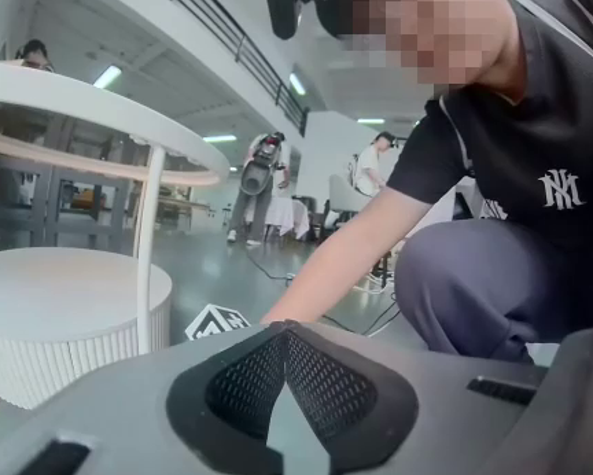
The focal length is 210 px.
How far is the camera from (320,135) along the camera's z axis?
17.178 ft

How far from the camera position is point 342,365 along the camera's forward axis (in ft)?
0.23

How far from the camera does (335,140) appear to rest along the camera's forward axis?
508.3cm

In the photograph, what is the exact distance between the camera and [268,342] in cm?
9.3

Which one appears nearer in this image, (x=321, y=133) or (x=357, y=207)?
(x=357, y=207)

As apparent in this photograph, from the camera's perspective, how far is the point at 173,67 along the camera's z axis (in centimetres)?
237.4

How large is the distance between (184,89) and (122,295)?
4.41 meters

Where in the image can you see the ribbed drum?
(58, 335)

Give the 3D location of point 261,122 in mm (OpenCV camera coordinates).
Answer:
(-732, -2483, 3991)

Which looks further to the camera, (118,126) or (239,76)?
(239,76)

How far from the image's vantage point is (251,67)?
10.482 ft

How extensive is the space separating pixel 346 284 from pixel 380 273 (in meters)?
1.56

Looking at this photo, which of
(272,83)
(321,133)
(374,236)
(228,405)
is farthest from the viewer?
(321,133)

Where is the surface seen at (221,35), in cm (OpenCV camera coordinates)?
(-118.0, -334.8, 233.0)

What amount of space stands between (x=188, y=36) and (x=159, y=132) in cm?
324.9

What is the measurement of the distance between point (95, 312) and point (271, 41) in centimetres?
553.8

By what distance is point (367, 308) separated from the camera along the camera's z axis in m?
1.02

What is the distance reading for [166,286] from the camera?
0.38 m
